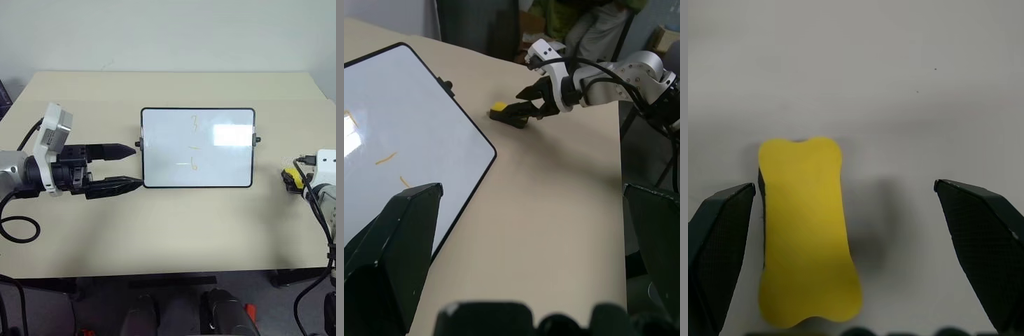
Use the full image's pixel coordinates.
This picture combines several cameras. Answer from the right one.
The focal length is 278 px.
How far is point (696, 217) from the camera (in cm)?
7.0
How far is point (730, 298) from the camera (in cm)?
7.6
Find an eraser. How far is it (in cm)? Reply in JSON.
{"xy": [805, 228], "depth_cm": 10.7}
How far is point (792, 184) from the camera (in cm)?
11.5
